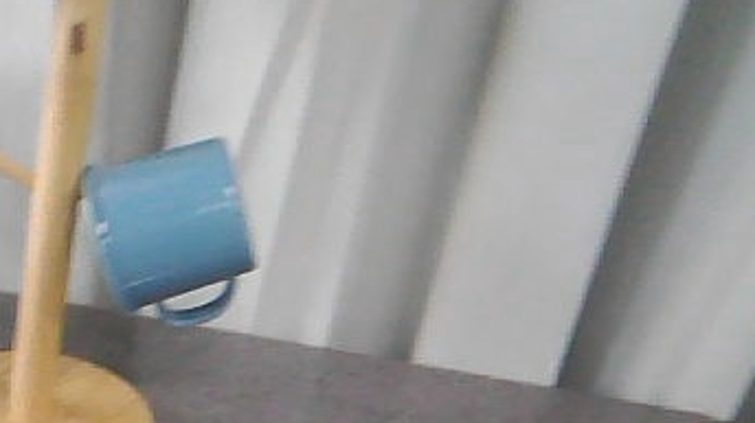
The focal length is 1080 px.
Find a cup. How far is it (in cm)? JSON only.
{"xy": [167, 209], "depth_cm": 48.7}
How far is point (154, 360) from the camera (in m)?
0.658
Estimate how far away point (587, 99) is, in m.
0.626
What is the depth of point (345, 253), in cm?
68.2
